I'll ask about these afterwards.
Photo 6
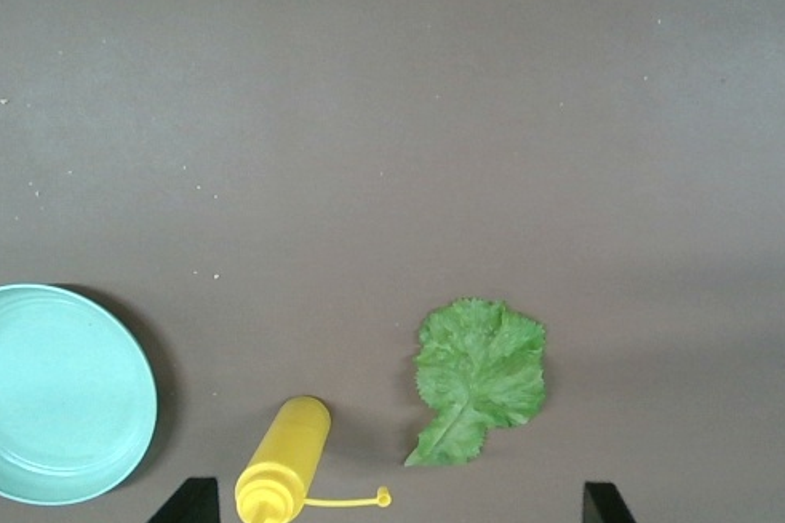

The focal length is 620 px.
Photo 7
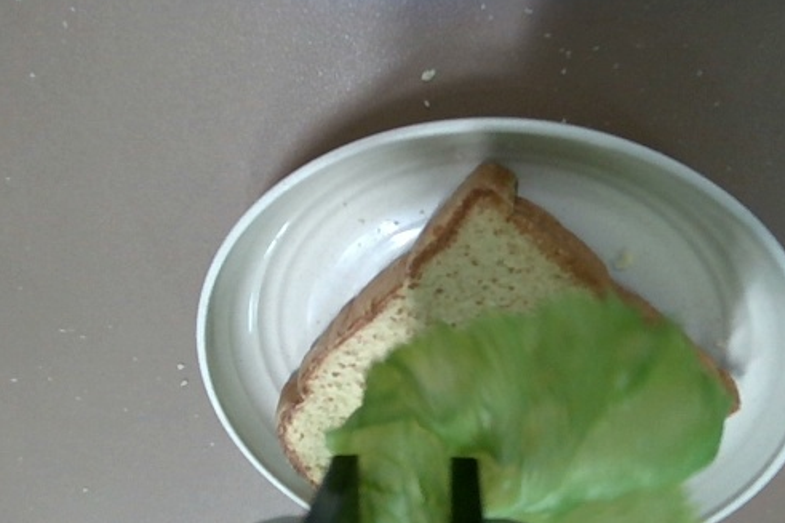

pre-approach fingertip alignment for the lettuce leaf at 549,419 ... right by 36 mm, up by 24 mm
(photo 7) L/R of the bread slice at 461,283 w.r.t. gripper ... right
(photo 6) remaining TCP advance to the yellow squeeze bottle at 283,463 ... 254 mm
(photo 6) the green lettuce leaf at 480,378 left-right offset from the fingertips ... right by 42 mm
